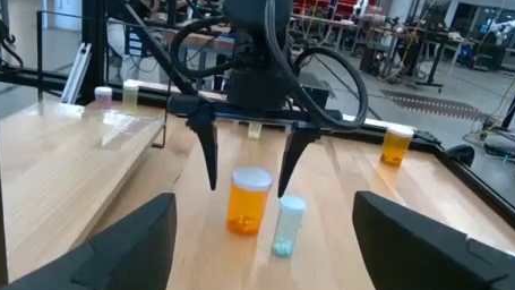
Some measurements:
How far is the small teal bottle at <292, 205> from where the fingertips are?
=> 26.4 cm
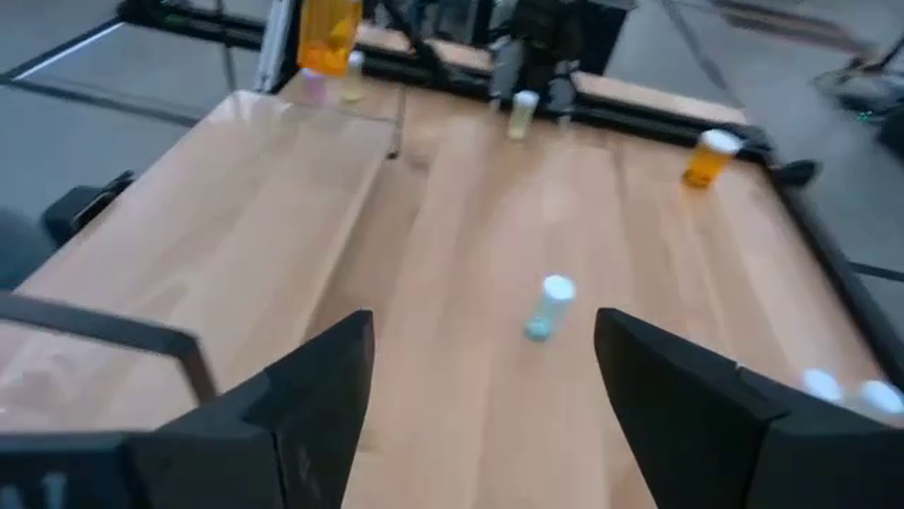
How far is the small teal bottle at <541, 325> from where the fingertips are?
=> 30.1 cm
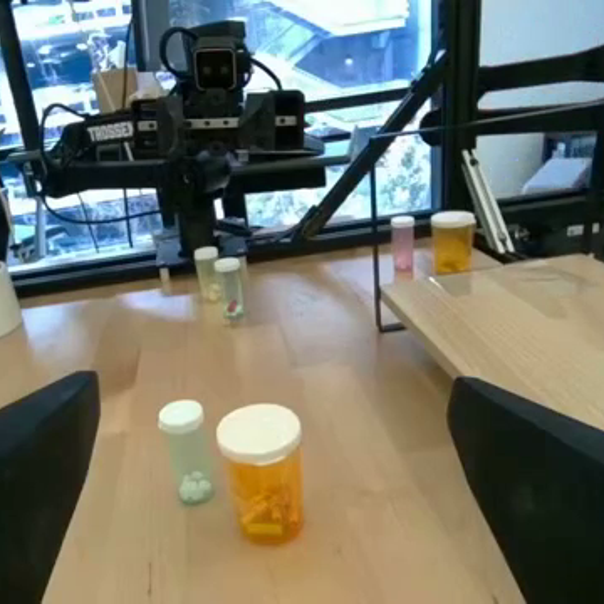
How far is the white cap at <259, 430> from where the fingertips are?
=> 19.2 cm
